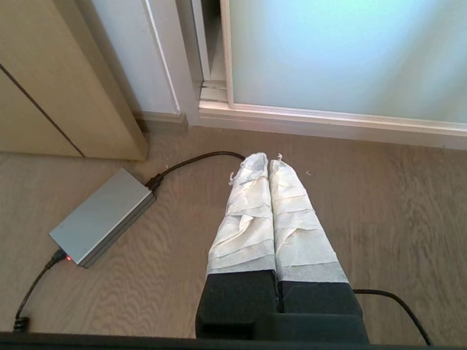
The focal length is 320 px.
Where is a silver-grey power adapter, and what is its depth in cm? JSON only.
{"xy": [90, 229], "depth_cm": 69.2}
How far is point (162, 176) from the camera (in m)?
0.800
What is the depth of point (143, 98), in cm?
74.9
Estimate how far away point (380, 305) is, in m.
0.671
